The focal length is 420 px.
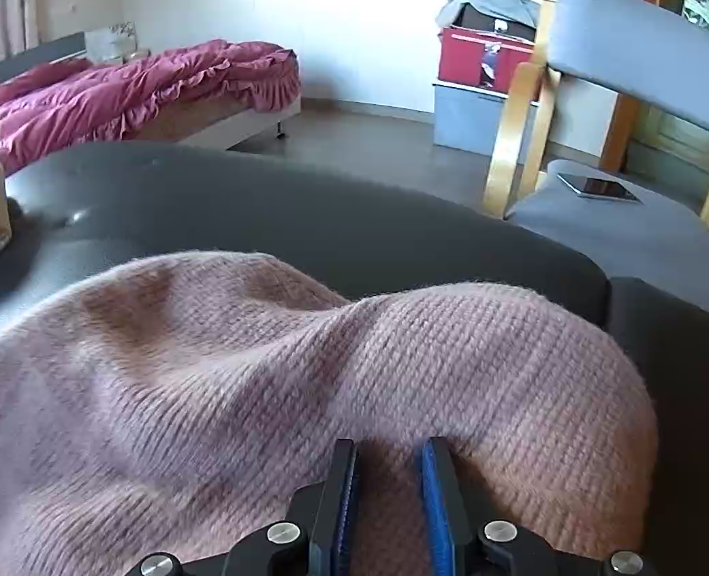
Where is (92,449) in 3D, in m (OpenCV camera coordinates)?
(-0.091, 0.051, 0.115)

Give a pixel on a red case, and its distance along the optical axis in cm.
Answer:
[475,53], 170.8 cm

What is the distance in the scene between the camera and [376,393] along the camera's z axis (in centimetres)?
12.7

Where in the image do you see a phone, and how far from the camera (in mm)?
(599, 188), 636 mm

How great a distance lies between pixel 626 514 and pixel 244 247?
0.929 ft

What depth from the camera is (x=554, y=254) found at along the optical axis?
0.31 m

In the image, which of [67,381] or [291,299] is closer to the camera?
[67,381]

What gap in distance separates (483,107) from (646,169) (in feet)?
4.91

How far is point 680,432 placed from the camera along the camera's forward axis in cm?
17.4

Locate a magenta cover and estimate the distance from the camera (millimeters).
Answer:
[141,82], 1142 millimeters

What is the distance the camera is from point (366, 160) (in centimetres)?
186.7

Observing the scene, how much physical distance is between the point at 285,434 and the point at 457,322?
0.07m

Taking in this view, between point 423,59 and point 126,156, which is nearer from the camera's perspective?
point 126,156

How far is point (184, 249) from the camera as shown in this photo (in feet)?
1.00

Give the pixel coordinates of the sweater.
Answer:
(188,368)

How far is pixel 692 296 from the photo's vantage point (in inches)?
15.97

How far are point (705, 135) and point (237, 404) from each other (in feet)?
12.61

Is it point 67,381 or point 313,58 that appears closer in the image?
point 67,381

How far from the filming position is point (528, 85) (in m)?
0.49

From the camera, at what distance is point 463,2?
1620 millimetres

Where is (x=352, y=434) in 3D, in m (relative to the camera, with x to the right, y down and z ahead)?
(-0.001, 0.043, 0.119)
